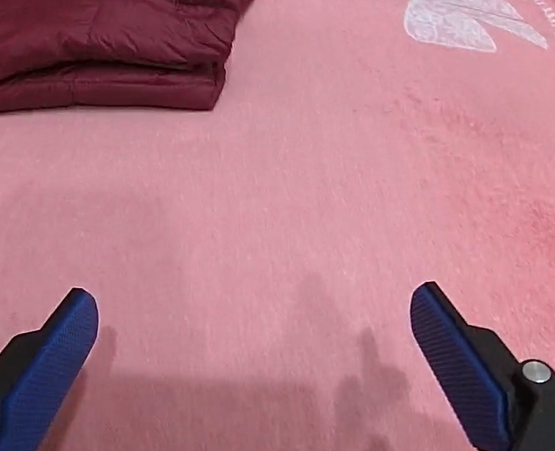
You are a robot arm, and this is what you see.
**distance from camera to the spot at (x=236, y=145)?
A) 23.1 cm
B) 47.2 cm**
A

**From where this photo was taken, how far away is the spot at (x=276, y=88)?
A) 47.7 cm
B) 27.8 cm
C) 82.0 cm**
B

**From where the camera stands, is the spot at (x=236, y=5) or the spot at (x=4, y=252) closer?
A) the spot at (x=236, y=5)
B) the spot at (x=4, y=252)**
B

**Estimate the real-world distance between the spot at (x=236, y=5) and the spot at (x=236, y=145).
A) 10.3 cm
B) 16.2 cm
C) 6.6 cm**
A

